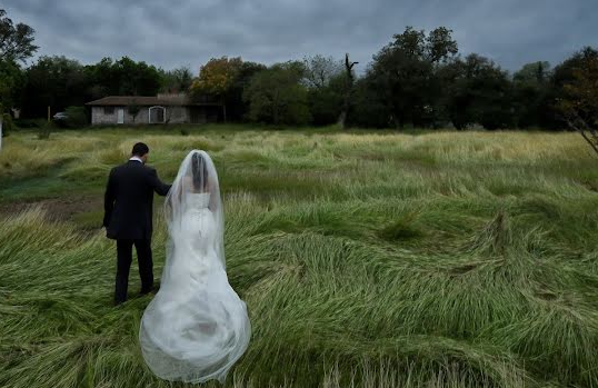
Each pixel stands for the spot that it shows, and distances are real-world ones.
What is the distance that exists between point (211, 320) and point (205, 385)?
42cm

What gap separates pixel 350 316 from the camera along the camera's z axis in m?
3.89

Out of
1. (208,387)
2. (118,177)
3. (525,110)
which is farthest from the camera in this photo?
(525,110)

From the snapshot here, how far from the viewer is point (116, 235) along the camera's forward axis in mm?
4105

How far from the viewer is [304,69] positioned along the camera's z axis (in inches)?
2369

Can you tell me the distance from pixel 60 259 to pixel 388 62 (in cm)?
3899

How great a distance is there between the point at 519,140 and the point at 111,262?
62.5 ft

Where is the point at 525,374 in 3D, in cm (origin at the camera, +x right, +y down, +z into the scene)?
(144, 114, 312)

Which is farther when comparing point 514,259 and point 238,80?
point 238,80

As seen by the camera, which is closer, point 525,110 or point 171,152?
point 171,152

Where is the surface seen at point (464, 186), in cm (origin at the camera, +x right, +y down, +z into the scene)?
(323, -21, 905)

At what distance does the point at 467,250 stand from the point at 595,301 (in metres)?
1.40

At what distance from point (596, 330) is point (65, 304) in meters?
4.25

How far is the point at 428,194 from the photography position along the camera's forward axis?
857 centimetres

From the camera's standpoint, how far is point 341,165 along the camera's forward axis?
14036 millimetres

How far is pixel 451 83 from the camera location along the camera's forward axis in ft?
134

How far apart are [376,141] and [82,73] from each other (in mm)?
40267

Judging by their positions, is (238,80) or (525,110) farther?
(238,80)

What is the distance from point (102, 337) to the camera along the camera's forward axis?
337 centimetres

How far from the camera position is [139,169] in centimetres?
417

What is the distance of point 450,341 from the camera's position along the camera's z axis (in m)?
3.37

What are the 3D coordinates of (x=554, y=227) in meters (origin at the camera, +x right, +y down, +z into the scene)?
(3.43, 0.41, 6.38)

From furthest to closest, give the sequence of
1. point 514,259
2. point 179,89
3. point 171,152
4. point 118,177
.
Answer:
point 179,89 → point 171,152 → point 514,259 → point 118,177
